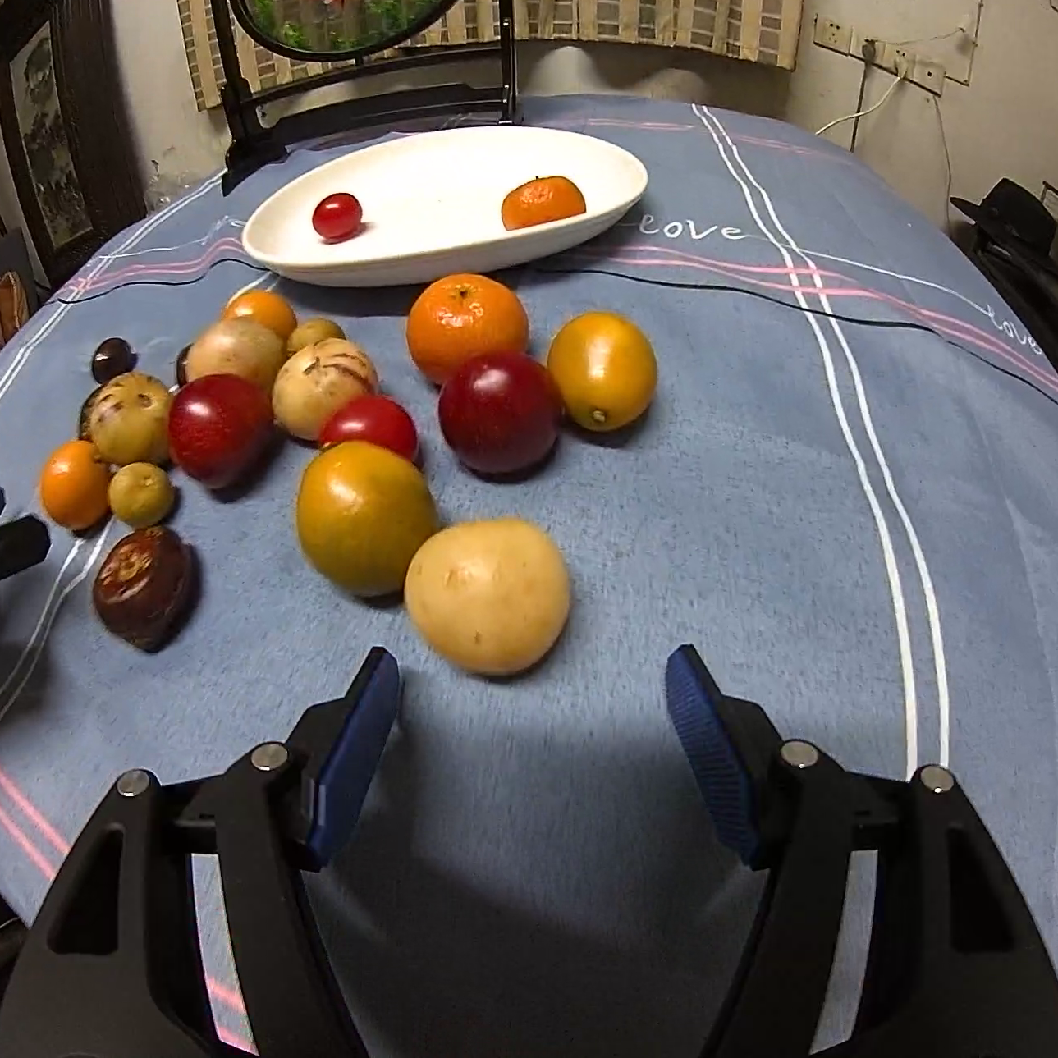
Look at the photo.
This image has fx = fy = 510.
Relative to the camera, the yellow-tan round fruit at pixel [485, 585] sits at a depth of 4.2 inches.
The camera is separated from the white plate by 11.6 inches.
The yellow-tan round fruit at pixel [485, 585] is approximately 1.5 inches in width.
